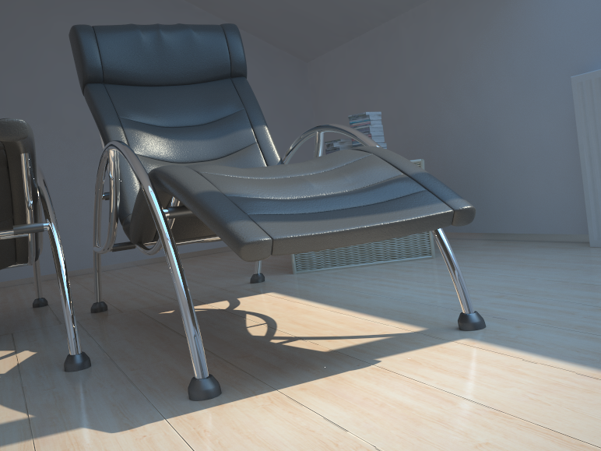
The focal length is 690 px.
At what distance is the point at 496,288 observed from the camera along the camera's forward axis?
8.01 ft

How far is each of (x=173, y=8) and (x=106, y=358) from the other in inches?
156

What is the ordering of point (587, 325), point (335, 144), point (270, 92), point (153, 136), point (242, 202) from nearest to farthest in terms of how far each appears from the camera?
point (242, 202) < point (587, 325) < point (153, 136) < point (335, 144) < point (270, 92)

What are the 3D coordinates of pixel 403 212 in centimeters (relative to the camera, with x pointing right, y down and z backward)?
(25, -3, -166)

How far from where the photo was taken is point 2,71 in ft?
16.3

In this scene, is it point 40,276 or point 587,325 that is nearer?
point 587,325

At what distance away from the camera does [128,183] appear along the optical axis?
8.47 feet

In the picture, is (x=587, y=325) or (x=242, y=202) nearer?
(x=242, y=202)

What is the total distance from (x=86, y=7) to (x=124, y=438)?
4.51 metres

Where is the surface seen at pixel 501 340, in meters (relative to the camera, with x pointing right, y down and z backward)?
(0.51, 0.29, -1.73)

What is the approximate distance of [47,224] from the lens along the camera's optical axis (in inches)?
88.5

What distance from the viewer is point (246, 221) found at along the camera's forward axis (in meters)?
1.54

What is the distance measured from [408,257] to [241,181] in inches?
75.3

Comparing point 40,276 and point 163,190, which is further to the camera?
point 40,276

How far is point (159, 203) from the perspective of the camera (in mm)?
1811

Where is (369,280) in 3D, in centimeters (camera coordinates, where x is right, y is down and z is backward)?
(30, 24, -303)

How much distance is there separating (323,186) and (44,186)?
1091 mm

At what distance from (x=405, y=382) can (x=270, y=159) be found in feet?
4.98

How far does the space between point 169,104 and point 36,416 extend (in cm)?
163

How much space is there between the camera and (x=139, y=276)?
179 inches

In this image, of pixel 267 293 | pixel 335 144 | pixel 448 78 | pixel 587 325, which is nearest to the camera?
pixel 587 325

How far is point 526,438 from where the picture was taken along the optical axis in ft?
3.63

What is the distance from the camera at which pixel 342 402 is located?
1.42m
